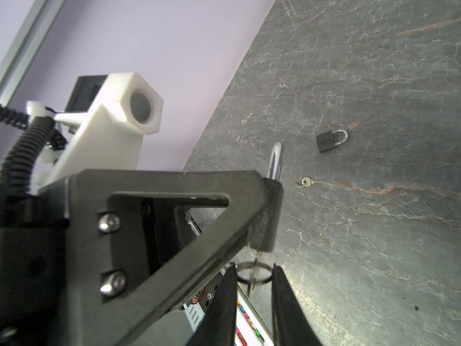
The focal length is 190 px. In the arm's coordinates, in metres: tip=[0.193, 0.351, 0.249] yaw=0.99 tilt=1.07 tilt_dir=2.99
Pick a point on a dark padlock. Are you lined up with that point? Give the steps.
Dark padlock: at (326, 141)
Spot straight below the gripper: (251, 277)
Gap right in the picture ≈ -0.002 m
Gap up in the picture ≈ 0.191 m
Picture right, in the arm's axes = (cos(yaw), sin(yaw)) = (cos(0.99), sin(0.99)) = (0.549, 0.836)
Picture up, in the arm's axes = (-sin(yaw), cos(yaw)) = (-0.836, 0.549)
Move = gap right · picture right + gap up · picture up = -0.002 · (0.549, 0.836) + 0.191 · (-0.836, 0.549) = (-0.161, 0.103) m
New position = tip + move = (0.193, 0.351) + (-0.161, 0.103) = (0.032, 0.454) m
Length of the move = √((-0.161)² + 0.103²) = 0.191 m
Lined up (within 0.02 m)? 0.191 ≥ 0.02, so no
